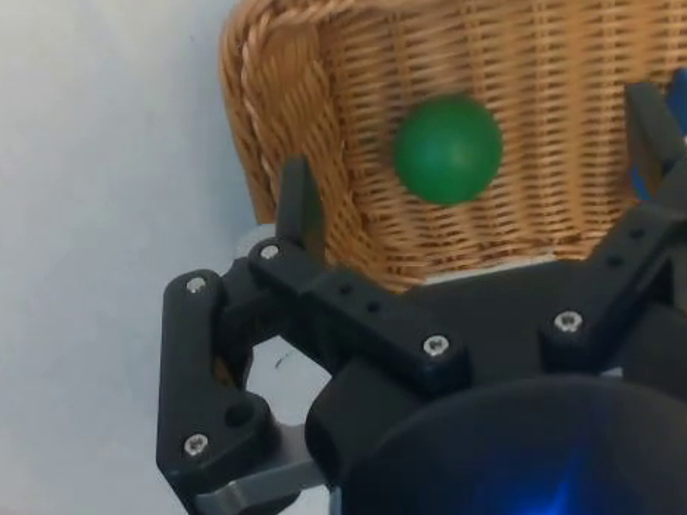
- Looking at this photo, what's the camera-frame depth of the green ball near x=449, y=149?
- Maybe 0.35 meters.
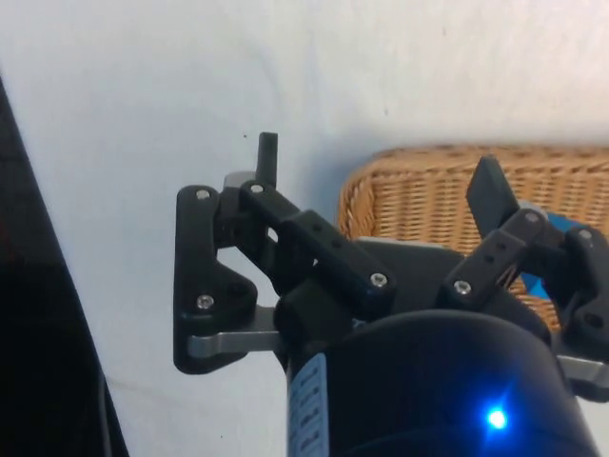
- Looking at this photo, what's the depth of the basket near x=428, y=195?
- Maybe 0.47 meters.
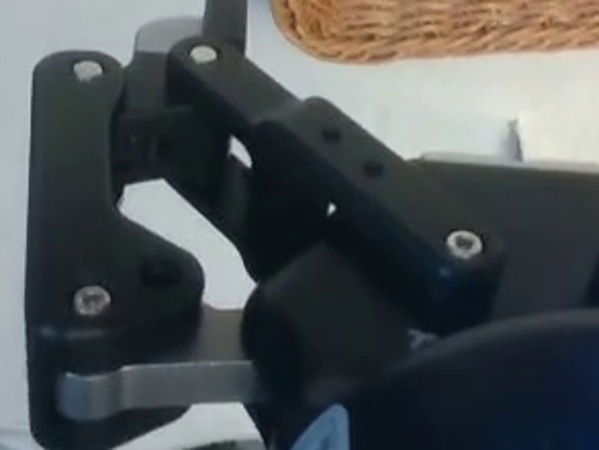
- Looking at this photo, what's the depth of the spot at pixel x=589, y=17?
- Maybe 0.56 meters.
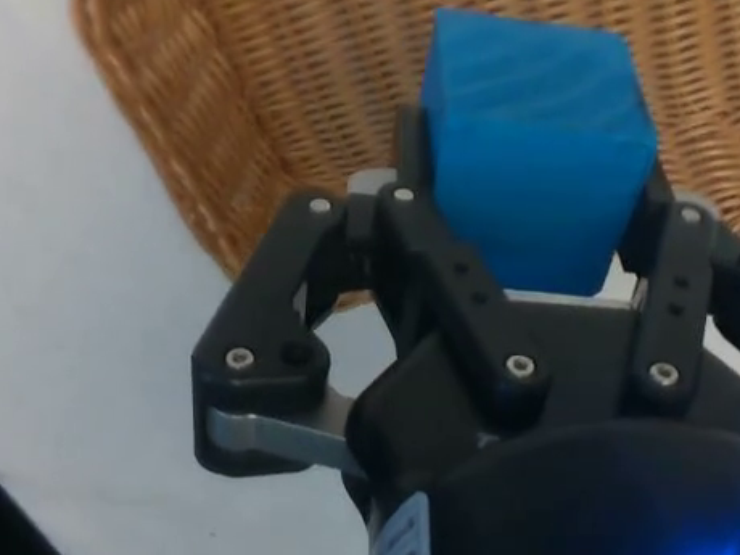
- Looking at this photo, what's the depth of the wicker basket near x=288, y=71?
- Maybe 0.43 meters.
